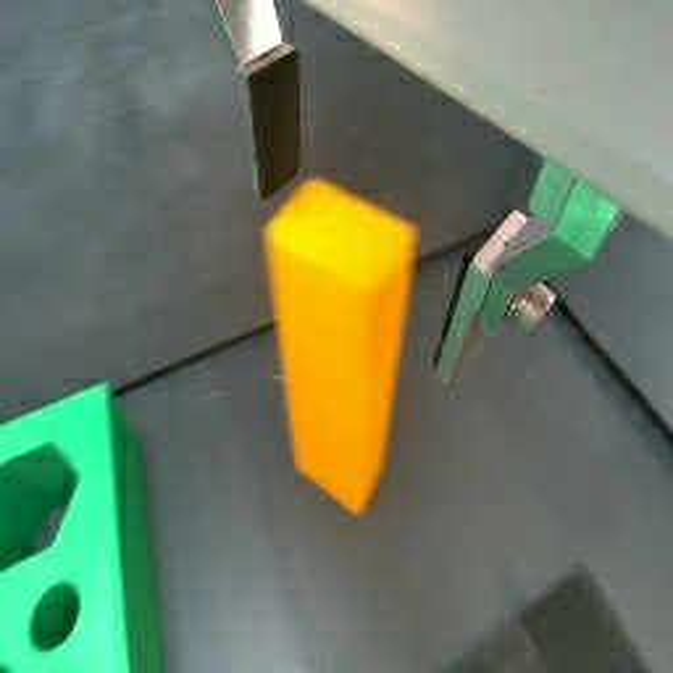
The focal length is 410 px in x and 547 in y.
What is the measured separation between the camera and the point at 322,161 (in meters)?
0.32

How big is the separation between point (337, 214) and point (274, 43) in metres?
0.05

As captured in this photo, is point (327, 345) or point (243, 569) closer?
point (327, 345)

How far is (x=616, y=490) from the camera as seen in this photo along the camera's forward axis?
0.861 ft

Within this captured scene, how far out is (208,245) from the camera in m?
0.30

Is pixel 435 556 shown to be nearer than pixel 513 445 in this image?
Yes

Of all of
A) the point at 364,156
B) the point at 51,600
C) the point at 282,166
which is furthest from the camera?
the point at 364,156

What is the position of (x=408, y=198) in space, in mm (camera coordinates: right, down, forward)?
(68, -90, 349)

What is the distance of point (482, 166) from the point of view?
365 millimetres

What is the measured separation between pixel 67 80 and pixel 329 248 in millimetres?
234

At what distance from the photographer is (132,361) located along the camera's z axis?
0.30m

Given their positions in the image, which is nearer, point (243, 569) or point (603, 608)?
point (603, 608)

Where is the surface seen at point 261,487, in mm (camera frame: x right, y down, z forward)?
(-44, 72, 268)

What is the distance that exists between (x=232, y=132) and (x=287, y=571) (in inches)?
9.03

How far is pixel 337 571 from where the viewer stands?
0.24 meters

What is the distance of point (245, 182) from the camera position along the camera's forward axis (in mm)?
307

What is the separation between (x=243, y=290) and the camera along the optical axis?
316 mm

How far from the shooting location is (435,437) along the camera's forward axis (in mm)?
283

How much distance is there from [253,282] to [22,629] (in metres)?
0.20

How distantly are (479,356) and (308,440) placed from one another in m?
0.15

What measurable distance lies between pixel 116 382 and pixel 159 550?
0.10 meters

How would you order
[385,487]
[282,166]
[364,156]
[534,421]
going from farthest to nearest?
1. [364,156]
2. [534,421]
3. [385,487]
4. [282,166]

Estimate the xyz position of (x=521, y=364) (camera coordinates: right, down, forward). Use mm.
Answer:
(147, 14, 311)
